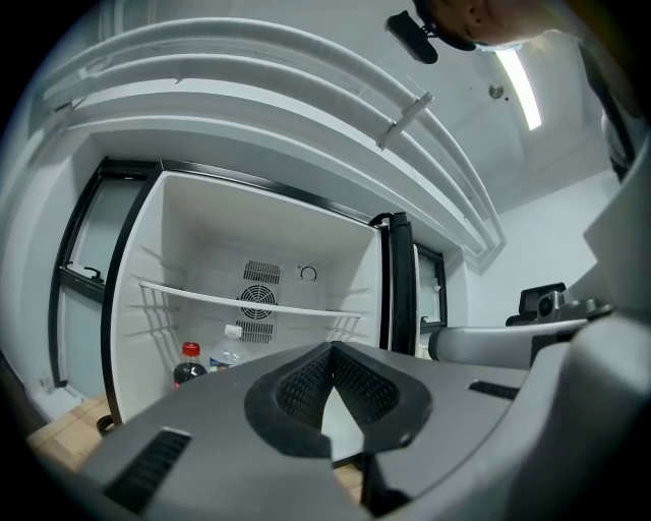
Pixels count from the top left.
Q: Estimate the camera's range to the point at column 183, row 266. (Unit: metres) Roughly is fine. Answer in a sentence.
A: Measured from the camera, the point at column 183, row 266 is 0.25 m away.
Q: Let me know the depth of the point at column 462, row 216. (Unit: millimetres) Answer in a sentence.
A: The camera is separated from the point at column 462, row 216 by 1262 mm.
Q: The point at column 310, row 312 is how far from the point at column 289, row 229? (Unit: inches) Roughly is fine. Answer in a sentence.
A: The estimated distance from the point at column 310, row 312 to the point at column 289, row 229 is 6 in.
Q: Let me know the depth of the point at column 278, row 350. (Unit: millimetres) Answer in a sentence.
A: The range from the camera to the point at column 278, row 350 is 333 mm.
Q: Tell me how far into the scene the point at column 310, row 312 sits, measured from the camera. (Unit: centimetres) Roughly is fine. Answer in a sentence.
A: The z-distance from the camera to the point at column 310, row 312 is 23 cm.
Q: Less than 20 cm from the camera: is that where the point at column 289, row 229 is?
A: No.
